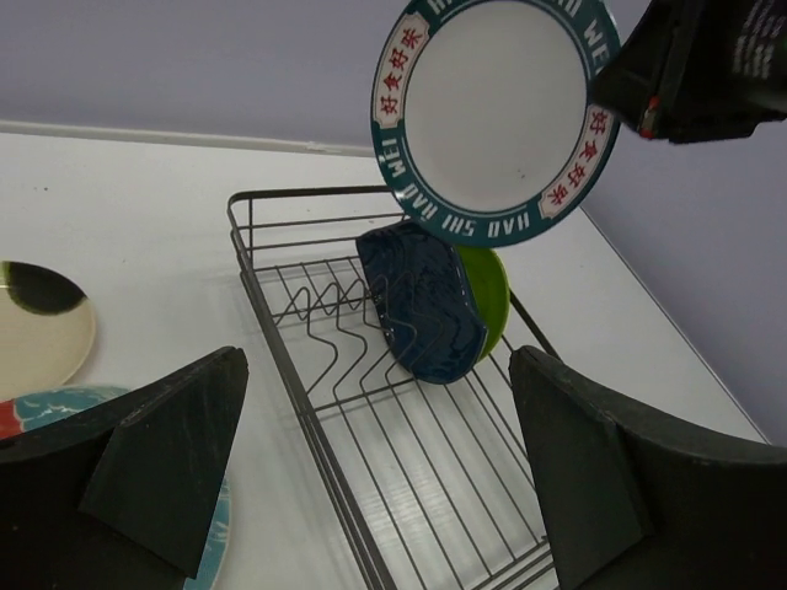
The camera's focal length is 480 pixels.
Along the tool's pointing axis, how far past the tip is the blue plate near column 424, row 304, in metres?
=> The blue plate near column 424, row 304 is 0.212 metres ahead.
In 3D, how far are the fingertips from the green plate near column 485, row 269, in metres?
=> Around 0.346 metres, I'd say.
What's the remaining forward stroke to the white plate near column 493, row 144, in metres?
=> 0.237 metres or so.
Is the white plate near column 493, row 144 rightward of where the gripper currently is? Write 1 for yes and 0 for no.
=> 1
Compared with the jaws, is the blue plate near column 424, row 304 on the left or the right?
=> Right, judging by the image.
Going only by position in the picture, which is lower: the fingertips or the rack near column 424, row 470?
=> In the picture, the rack near column 424, row 470 appears lower than the fingertips.
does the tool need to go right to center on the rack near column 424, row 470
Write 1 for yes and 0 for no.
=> 1
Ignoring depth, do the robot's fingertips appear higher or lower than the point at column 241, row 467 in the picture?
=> The robot's fingertips are higher in the picture.
